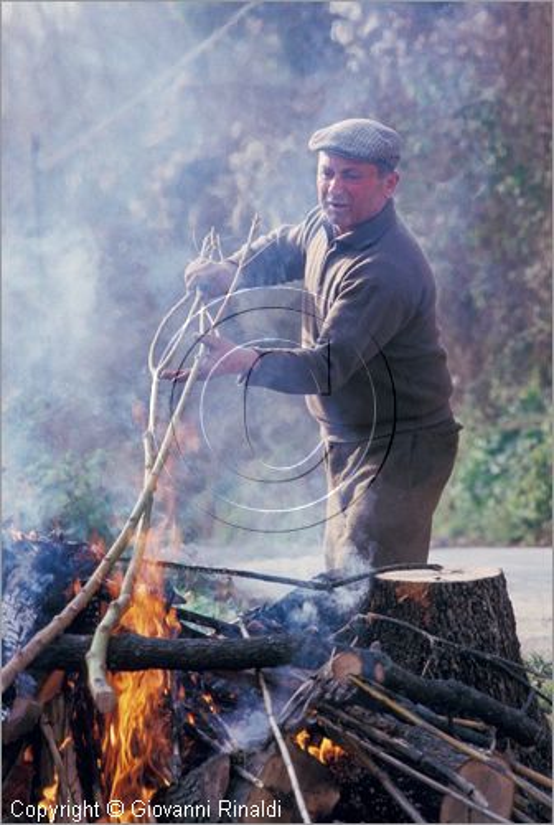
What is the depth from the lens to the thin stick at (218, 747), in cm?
387.5
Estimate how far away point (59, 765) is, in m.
3.936
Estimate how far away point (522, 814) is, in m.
3.914
